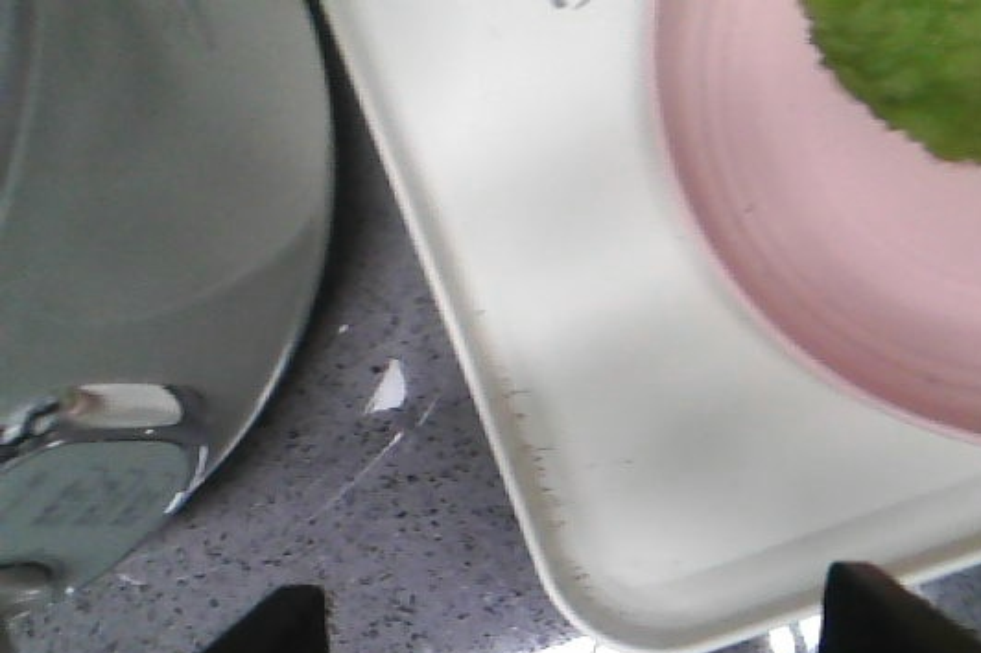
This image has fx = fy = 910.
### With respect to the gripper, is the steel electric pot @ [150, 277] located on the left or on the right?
Going by the photo, left.

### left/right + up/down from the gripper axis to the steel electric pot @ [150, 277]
You'd move 0.083 m to the left and 0.028 m up.

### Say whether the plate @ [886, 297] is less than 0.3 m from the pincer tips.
yes

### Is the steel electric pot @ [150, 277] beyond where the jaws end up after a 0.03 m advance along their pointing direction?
yes

